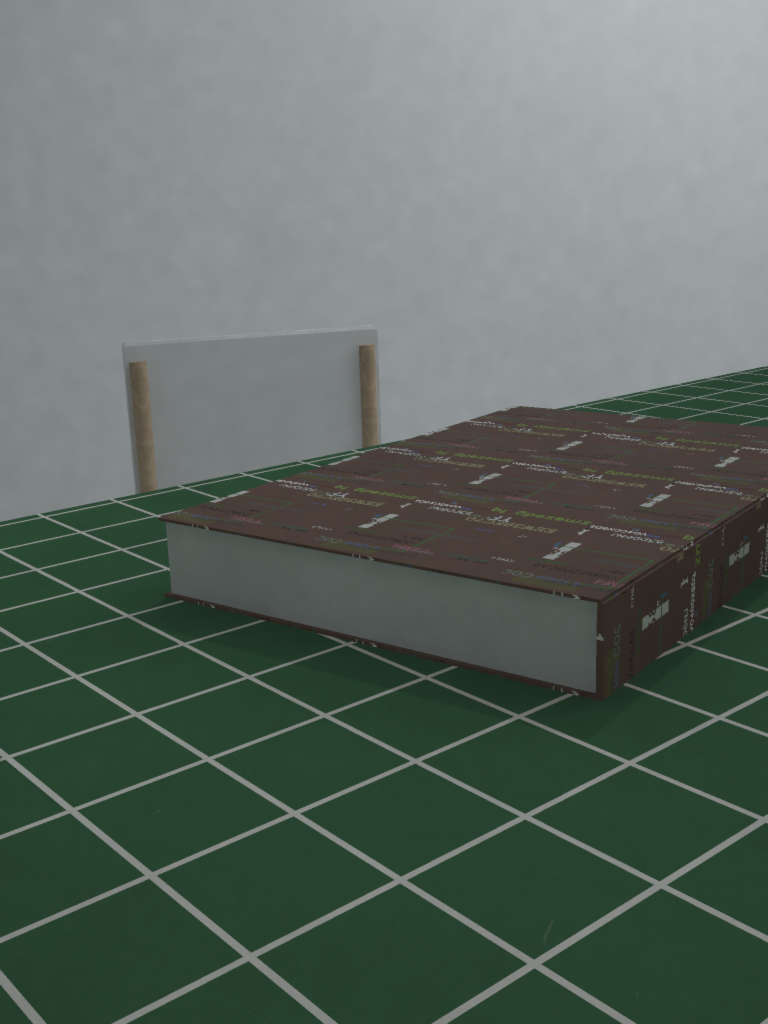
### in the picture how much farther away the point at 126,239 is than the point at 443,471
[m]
approximately 1.980 m

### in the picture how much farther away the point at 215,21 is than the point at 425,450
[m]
approximately 1.898 m

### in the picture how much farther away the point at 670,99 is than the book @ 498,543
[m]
approximately 2.408 m

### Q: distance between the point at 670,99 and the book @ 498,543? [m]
approximately 2.680 m

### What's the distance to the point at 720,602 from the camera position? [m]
approximately 0.384 m

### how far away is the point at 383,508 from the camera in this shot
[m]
approximately 0.409 m

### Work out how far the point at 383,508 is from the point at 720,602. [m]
approximately 0.117 m

